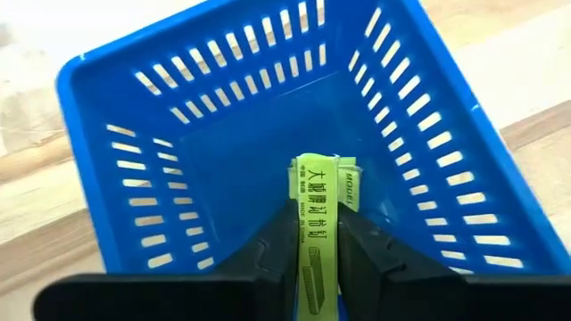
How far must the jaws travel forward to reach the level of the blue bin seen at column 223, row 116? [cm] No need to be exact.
5 centimetres
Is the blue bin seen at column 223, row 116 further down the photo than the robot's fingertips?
No
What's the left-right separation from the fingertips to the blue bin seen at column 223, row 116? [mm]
Left: 44 millimetres
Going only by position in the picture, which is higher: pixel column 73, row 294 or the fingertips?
The fingertips
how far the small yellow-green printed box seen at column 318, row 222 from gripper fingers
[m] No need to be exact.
0.02 metres
